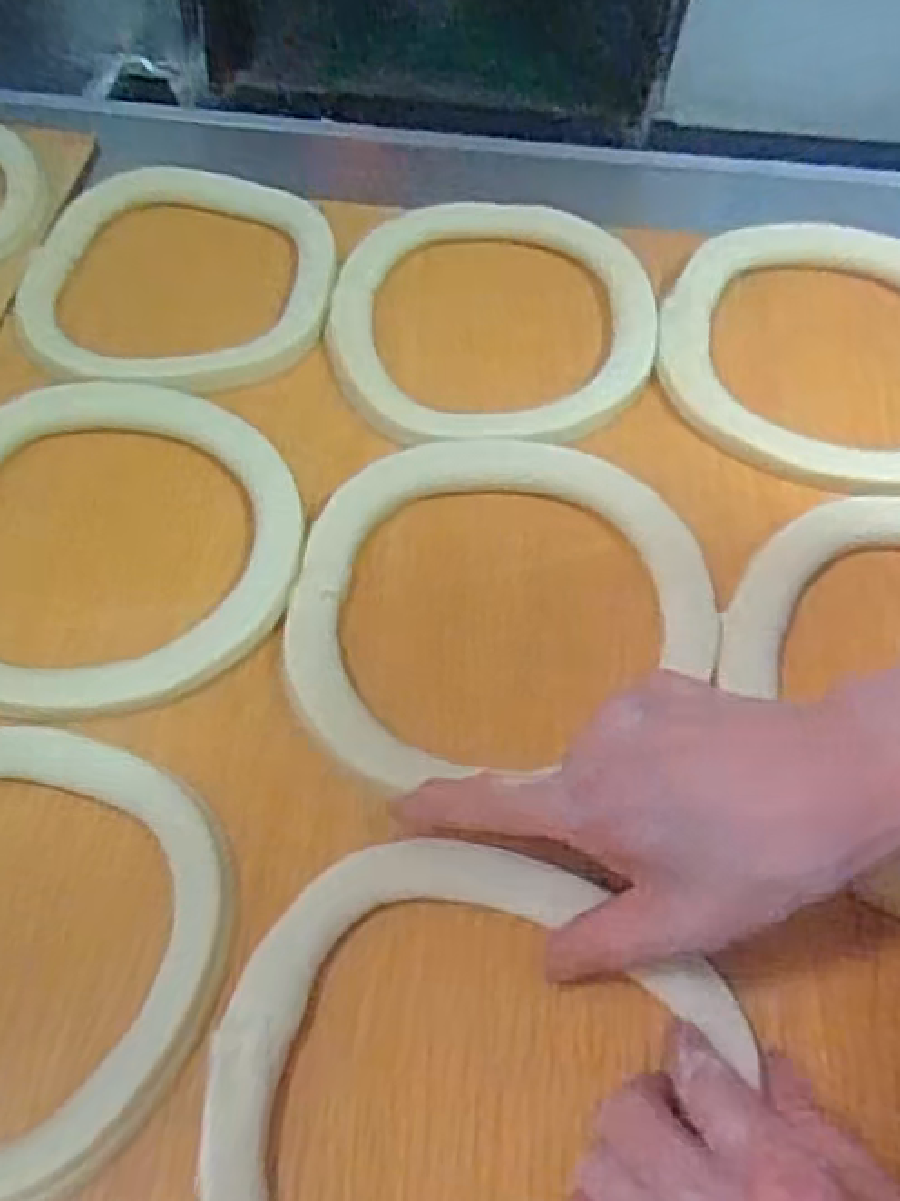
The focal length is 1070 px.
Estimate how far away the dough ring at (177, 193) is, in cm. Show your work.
Endpoints: (21, 278), (333, 278)
Real span ≈ 16.7 cm
Apparent span = 333 - 21 = 312 px
Depth = focal length × real span / apparent span = 1070 × 16.7 / 312 = 57.3 cm
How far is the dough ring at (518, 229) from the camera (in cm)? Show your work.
Endpoints: (326, 321), (658, 321)
Real span ≈ 17.1 cm
Apparent span = 658 - 326 = 332 px
Depth = focal length × real span / apparent span = 1070 × 17.1 / 332 = 55.1 cm
